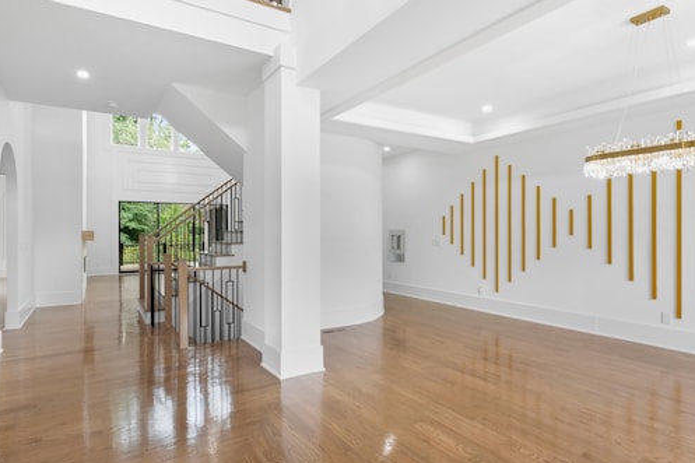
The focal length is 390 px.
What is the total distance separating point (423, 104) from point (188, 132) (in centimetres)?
345

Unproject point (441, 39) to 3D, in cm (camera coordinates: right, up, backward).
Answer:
(69, 145, -302)

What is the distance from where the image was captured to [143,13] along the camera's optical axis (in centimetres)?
301

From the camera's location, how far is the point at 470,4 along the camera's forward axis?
2569 millimetres

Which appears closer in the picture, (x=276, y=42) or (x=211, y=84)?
(x=276, y=42)

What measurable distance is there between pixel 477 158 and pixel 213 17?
5464 millimetres

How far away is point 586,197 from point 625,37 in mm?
2659

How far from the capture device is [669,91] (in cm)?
478

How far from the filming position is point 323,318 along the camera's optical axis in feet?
19.1

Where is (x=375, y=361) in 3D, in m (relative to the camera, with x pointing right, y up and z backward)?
(0.29, -1.45, -4.36)

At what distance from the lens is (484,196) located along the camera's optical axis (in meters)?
7.33

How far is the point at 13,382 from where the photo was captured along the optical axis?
3.28m

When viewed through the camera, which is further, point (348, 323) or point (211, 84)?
point (348, 323)

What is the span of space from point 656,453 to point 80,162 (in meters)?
8.48

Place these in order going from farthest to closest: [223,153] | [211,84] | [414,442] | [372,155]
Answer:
[372,155]
[223,153]
[211,84]
[414,442]

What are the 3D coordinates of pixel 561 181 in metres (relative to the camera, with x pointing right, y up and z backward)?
(3.26, 0.78, -6.35)

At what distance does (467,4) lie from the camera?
2.57m

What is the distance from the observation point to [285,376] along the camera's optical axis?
371 centimetres

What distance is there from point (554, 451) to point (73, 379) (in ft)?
13.1

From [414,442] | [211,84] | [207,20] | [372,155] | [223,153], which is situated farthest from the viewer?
[372,155]

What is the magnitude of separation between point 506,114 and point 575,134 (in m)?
1.02

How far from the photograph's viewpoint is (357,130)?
5.83 metres
